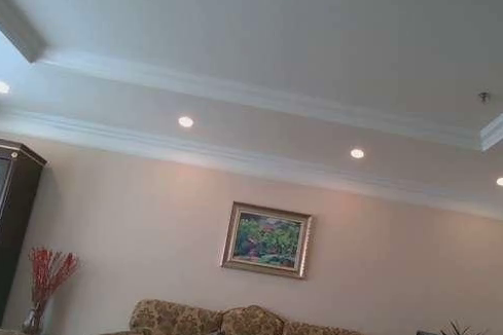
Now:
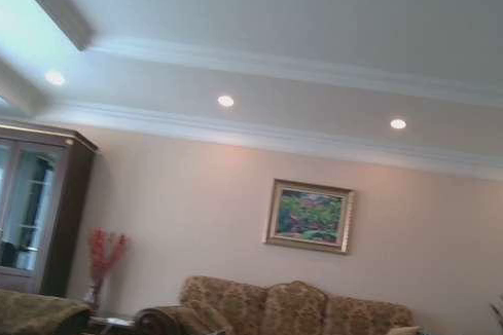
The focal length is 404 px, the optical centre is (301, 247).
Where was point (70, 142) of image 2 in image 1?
[16, 155]
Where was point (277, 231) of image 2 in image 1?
[234, 255]
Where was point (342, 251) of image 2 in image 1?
[299, 275]
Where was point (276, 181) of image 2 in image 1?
[235, 204]
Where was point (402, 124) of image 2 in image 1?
[361, 154]
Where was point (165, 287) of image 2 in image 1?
[113, 312]
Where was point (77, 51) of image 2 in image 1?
[27, 63]
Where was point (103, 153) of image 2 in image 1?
[52, 167]
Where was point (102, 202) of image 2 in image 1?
[49, 219]
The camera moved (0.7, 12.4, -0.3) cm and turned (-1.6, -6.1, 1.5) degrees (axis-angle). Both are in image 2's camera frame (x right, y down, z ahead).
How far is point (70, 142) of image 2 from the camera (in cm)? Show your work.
Same point in image 1: (16, 155)
Lens distortion: small
Corrected for the turn = (16, 155) rotated by (1.6, 6.1, -1.5) degrees = (72, 156)
Parallax in y = 156 - 142 = 14 px
Pixels from centre = 156 - 247 = -91 px
Depth = (focal length · move down - pixels from centre · move ahead) / parallax = (404 · 12.4 - (-91) · (-0.3)) / 14 = (5009.6 - 27.3) / 14 = 4982.3 / 14 = 355.9 cm
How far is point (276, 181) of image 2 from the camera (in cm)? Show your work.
Same point in image 1: (235, 204)
Lens distortion: small
Corrected for the turn = (235, 204) rotated by (1.6, 6.1, -1.5) degrees = (277, 194)
Parallax in y = 194 - 181 = 13 px
Pixels from centre = 194 - 247 = -53 px
Depth = (focal length · move down - pixels from centre · move ahead) / parallax = (404 · 12.4 - (-53) · (-0.3)) / 13 = (5009.6 - 15.9) / 13 = 4993.7 / 13 = 384.1 cm
